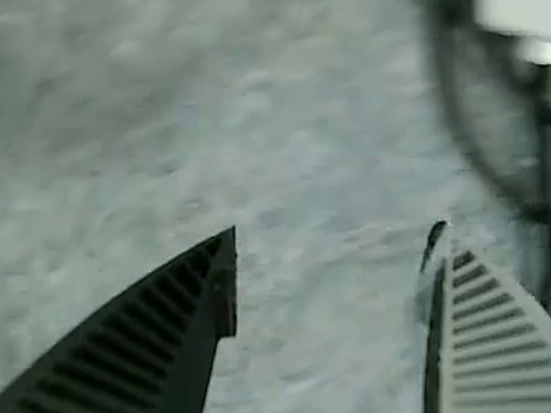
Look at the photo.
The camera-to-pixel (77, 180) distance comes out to 19.5 cm.
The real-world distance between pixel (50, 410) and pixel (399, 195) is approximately 12.5 cm.
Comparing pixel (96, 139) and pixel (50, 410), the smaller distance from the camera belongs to pixel (50, 410).
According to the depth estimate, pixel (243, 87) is 18.3 cm from the camera.
